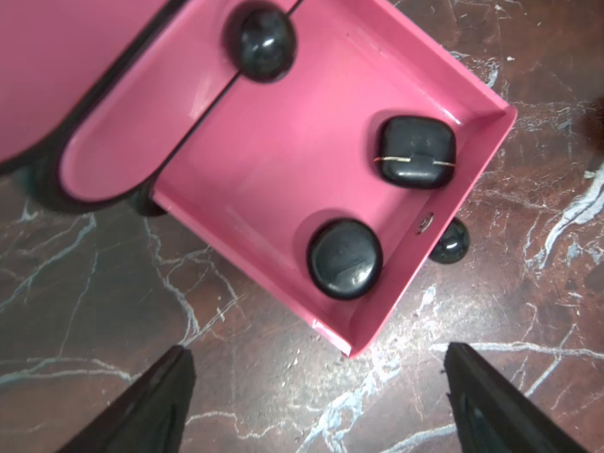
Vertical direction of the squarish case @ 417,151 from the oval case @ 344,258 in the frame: up
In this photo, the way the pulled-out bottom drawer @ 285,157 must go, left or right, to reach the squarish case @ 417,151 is right.
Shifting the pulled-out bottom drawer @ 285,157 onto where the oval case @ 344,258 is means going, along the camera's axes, 1.5 inches right, 2.4 inches down and 0.9 inches back.
